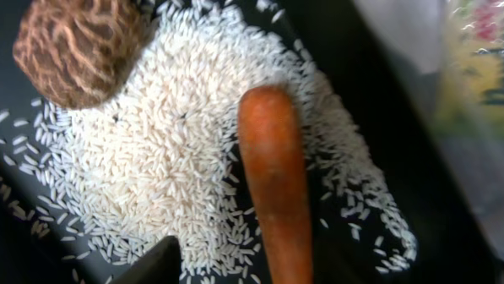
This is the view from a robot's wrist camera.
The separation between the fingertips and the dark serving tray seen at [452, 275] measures thirteen centimetres.
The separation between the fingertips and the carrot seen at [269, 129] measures five centimetres.
